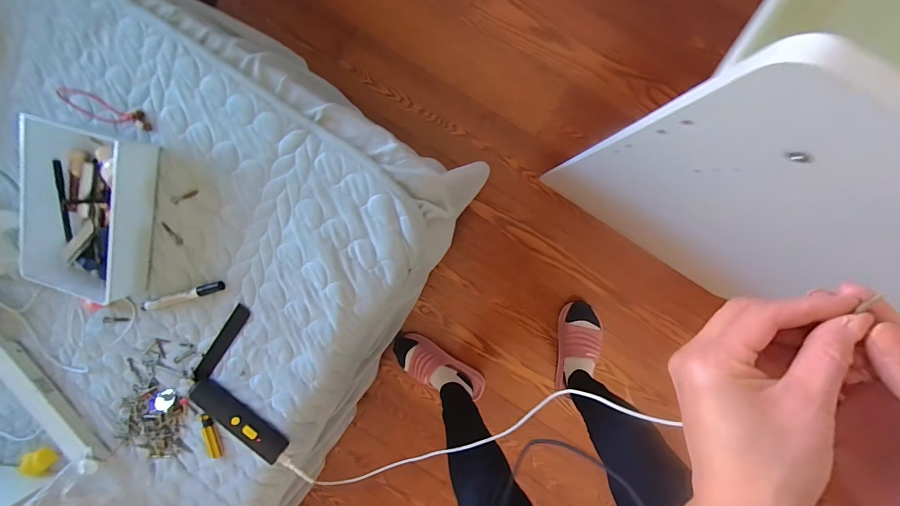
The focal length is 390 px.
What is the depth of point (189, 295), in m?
0.55
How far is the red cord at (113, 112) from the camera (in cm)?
53.5
